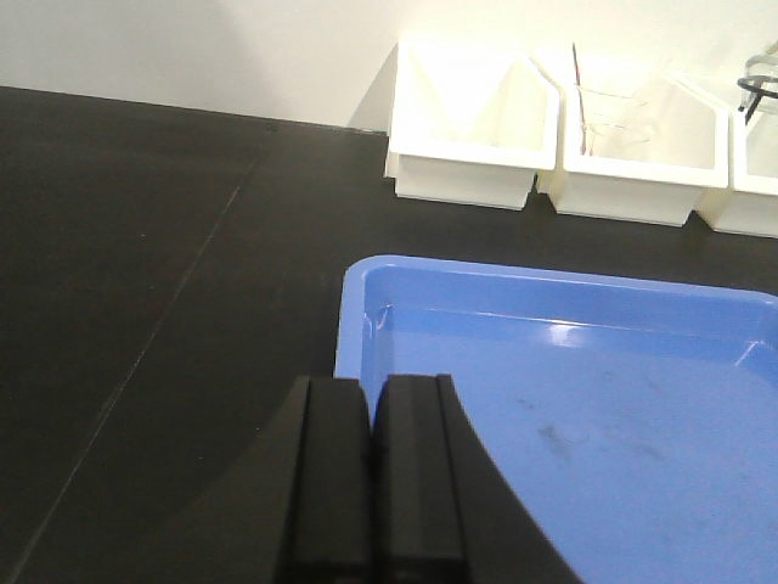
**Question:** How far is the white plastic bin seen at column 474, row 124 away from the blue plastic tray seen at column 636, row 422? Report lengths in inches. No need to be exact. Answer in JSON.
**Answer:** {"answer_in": 19}

